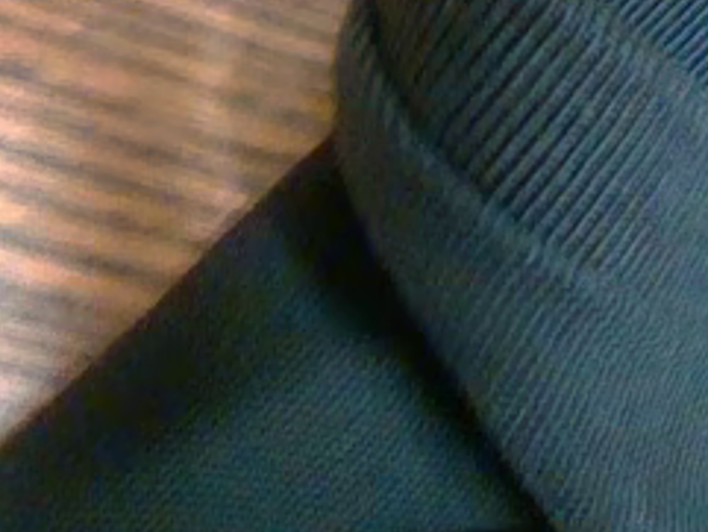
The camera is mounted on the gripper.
measured depth of the point at (495,171) (millimeters) = 88
point-to-point distance the point at (495,171)–the point at (559,216) (millimeters) = 7
the point at (395,113) → the point at (118,92) length (millimeters) = 27
camera-to-point at (559,216) distance (millimeters) = 88
the point at (118,92) depth (millimeters) = 98
